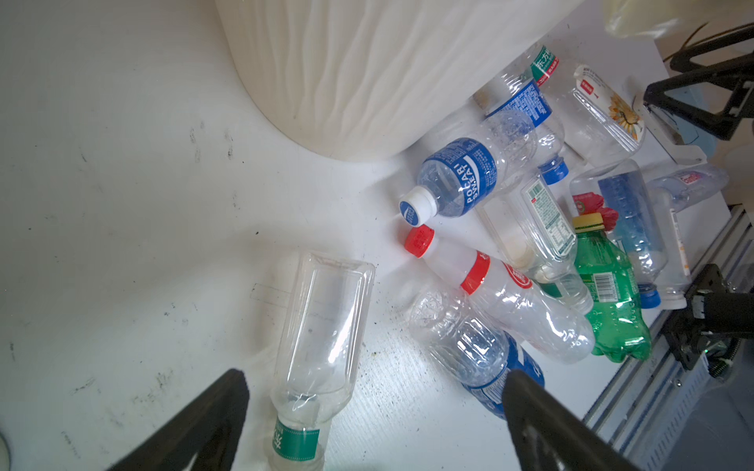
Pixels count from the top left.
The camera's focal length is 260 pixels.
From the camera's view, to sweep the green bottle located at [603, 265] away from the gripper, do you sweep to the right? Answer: yes
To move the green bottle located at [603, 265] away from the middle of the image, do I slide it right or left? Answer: right
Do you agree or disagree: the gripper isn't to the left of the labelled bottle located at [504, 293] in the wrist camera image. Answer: disagree
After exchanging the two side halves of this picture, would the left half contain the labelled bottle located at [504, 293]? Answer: yes
